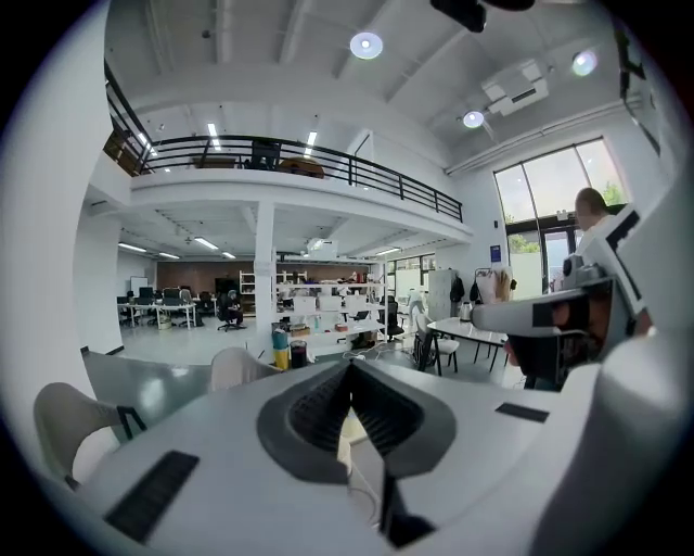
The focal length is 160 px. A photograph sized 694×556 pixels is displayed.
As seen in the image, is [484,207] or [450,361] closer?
[450,361]

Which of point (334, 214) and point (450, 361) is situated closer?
point (450, 361)

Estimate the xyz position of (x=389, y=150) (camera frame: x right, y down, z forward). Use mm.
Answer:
(1073, -3289, 3481)

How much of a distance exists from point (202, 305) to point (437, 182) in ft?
30.432

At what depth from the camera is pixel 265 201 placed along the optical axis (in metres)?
2.089

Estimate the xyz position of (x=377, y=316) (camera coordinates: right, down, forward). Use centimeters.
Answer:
(69.8, 87.9, 370.5)

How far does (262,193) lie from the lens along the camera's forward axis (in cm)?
207.2

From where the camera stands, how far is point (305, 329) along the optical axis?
2501 mm

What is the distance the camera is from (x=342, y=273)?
24.179ft

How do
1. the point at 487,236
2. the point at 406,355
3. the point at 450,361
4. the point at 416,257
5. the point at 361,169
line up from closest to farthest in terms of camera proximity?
the point at 450,361 < the point at 406,355 < the point at 361,169 < the point at 487,236 < the point at 416,257

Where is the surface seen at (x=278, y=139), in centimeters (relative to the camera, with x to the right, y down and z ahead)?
(-124.9, -250.1, 227.1)

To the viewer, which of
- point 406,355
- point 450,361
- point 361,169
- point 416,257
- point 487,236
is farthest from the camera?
point 416,257

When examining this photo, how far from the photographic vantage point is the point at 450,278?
4.437 metres

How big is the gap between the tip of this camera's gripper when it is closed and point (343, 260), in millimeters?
2581

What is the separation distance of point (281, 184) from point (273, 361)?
8.359 ft

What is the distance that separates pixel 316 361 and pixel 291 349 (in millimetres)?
465

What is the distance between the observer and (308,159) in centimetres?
261.5

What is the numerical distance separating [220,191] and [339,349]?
3.211 metres

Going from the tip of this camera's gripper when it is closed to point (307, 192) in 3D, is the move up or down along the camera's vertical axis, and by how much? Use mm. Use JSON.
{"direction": "up", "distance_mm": 1396}

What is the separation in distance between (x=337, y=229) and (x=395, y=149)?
2717mm

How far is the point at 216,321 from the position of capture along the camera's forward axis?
480.2cm

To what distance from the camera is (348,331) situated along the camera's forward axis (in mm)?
2668

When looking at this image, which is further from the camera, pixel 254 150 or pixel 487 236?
pixel 487 236

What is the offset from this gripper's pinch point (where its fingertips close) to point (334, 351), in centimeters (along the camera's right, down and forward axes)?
(-24.6, 124.4, 266.2)

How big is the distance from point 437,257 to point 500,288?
242.9 cm

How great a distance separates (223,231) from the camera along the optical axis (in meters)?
3.683

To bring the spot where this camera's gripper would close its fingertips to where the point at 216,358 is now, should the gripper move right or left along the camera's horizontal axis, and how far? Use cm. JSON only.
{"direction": "left", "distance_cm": 74.8}
